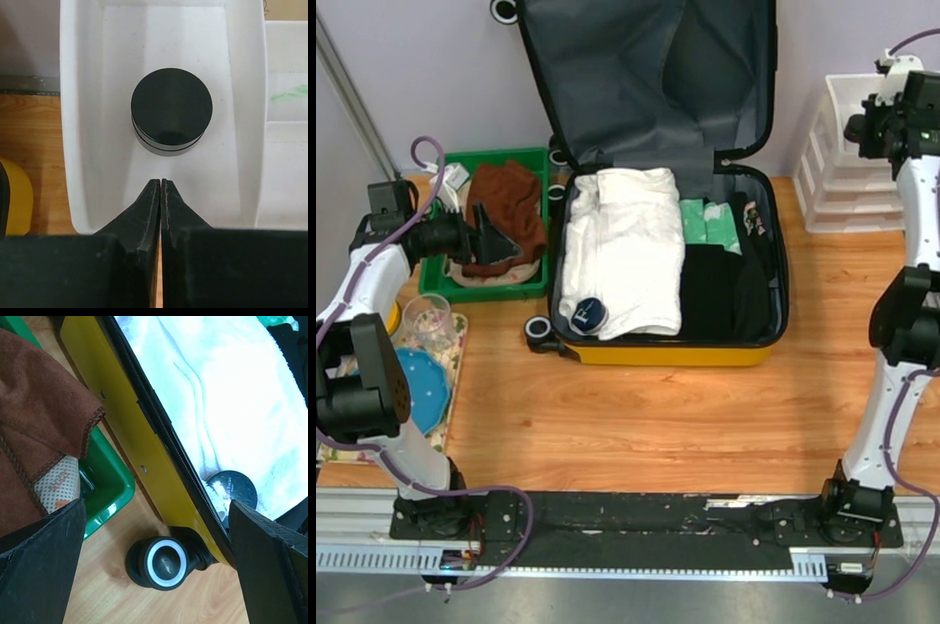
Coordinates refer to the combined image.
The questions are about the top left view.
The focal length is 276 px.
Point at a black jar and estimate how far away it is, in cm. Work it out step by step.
Position in the image: (171, 110)
Edges: (131, 112), (212, 112)
Size in the image = 212 − 131 = 81 px
Actual size ≈ 4.2 cm
Distance from the camera = focal length × actual size ÷ size in the image = 276 × 4.2 ÷ 81 = 14.3 cm
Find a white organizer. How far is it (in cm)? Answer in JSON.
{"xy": [84, 129], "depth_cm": 13.9}
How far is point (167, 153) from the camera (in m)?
0.16
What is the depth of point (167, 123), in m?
0.14
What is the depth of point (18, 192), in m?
0.29
